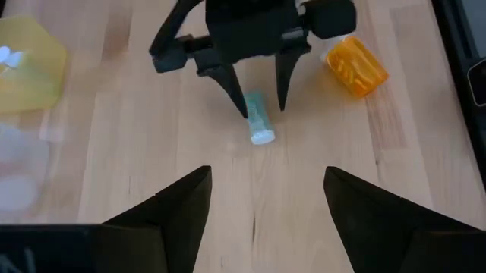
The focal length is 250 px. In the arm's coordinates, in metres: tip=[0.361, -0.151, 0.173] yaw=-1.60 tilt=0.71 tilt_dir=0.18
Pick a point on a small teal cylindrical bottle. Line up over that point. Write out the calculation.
Small teal cylindrical bottle: pixel (262, 133)
Spot straight below the gripper: (283, 209)
Offset right in the image ≈ -0.018 m
Offset up in the image ≈ 0.082 m
Image right, in the arm's axes = (cos(yaw), sin(yaw)) = (cos(-1.60), sin(-1.60)) = (-0.029, -1.000)
Image up, in the arm's axes = (-sin(yaw), cos(yaw)) = (1.000, -0.029)
Move = offset right × image right + offset up × image up = -0.018 × (-0.029, -1.000) + 0.082 × (1.000, -0.029) = (0.083, 0.016) m
Goal = tip + move = (0.361, -0.151) + (0.083, 0.016) = (0.444, -0.135) m
Length of the move = √(0.083² + 0.016²) = 0.085 m
Already lined up (within 0.02 m)? 0.085 ≥ 0.02, so no
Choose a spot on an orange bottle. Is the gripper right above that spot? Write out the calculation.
Orange bottle: pixel (355, 65)
Spot straight below the gripper: (283, 209)
Offset right in the image ≈ 0.088 m
Offset up in the image ≈ 0.146 m
Image right, in the arm's axes = (cos(yaw), sin(yaw)) = (cos(-1.60), sin(-1.60)) = (-0.029, -1.000)
Image up, in the arm's axes = (-sin(yaw), cos(yaw)) = (1.000, -0.029)
Move = offset right × image right + offset up × image up = 0.088 × (-0.029, -1.000) + 0.146 × (1.000, -0.029) = (0.143, -0.092) m
Goal = tip + move = (0.361, -0.151) + (0.143, -0.092) = (0.504, -0.243) m
Length of the move = √(0.143² + (-0.092)²) = 0.170 m
Lined up (within 0.02 m)? 0.170 ≥ 0.02, so no
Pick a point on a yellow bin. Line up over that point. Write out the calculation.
Yellow bin: pixel (33, 52)
Spot straight below the gripper: (283, 209)
Offset right in the image ≈ -0.343 m
Offset up in the image ≈ 0.219 m
Image right, in the arm's axes = (cos(yaw), sin(yaw)) = (cos(-1.60), sin(-1.60)) = (-0.029, -1.000)
Image up, in the arm's axes = (-sin(yaw), cos(yaw)) = (1.000, -0.029)
Move = offset right × image right + offset up × image up = -0.343 × (-0.029, -1.000) + 0.219 × (1.000, -0.029) = (0.229, 0.337) m
Goal = tip + move = (0.361, -0.151) + (0.229, 0.337) = (0.590, 0.186) m
Length of the move = √(0.229² + 0.337²) = 0.407 m
Already lined up (within 0.02 m)? 0.407 ≥ 0.02, so no
